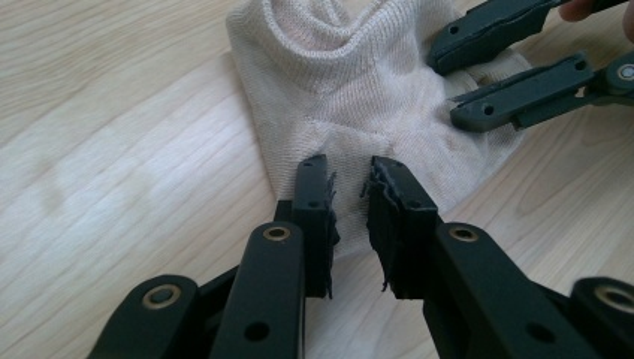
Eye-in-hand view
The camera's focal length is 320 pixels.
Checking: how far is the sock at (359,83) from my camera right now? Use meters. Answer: 0.089m
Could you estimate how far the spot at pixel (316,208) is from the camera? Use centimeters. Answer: 7.1cm
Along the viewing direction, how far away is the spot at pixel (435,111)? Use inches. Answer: 4.2in
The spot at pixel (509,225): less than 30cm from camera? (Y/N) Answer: Y
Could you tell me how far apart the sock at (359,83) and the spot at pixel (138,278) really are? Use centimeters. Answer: 8.7cm
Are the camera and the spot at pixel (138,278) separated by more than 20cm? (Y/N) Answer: N
